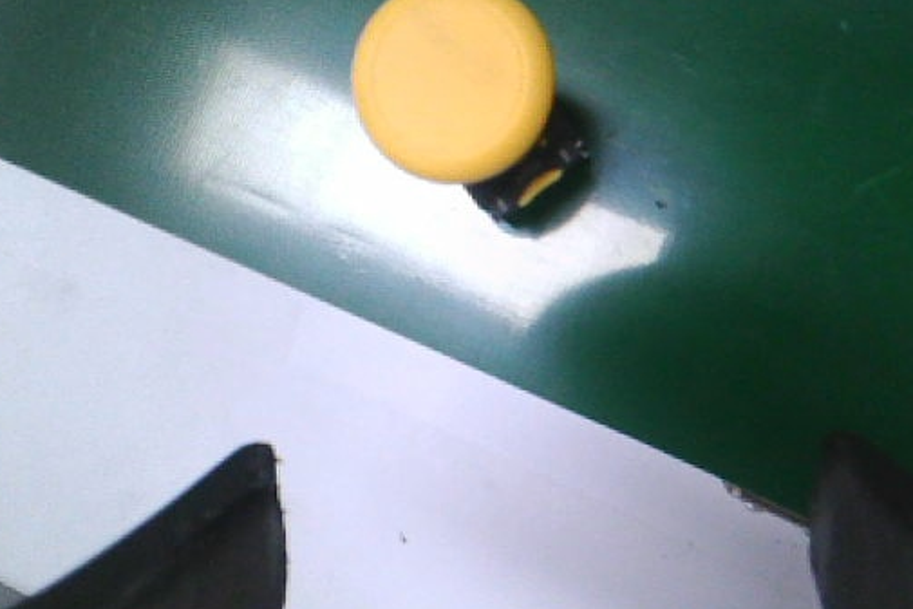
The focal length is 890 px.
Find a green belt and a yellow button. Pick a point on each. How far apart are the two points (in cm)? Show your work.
Green belt: at (841, 178), depth: about 22.9 cm
Yellow button: at (456, 80), depth: about 16.1 cm
Gap across the image: about 9.3 cm
Depth gap = 22.9 - 16.1 = 6.8 cm
Total distance = sqrt(gap across the image^2 + depth gap^2) = sqrt(9.3^2 + 6.8^2) = 11.5 cm
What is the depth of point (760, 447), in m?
0.230
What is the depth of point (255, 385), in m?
0.315
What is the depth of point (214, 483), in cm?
10.1
